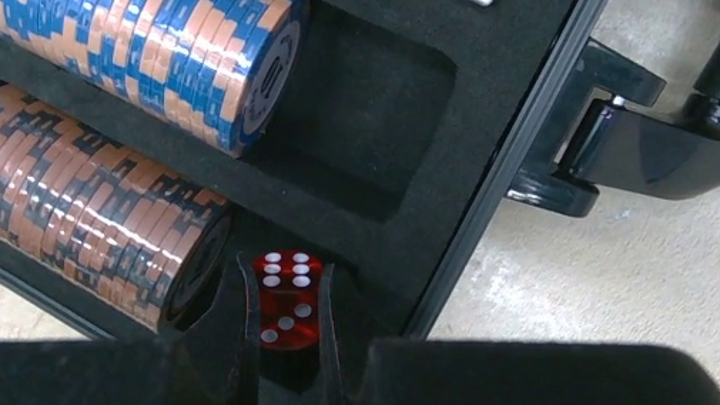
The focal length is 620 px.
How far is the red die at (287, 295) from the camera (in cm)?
13.0
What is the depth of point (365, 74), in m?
0.154
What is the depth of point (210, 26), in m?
0.124
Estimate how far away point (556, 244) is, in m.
0.179
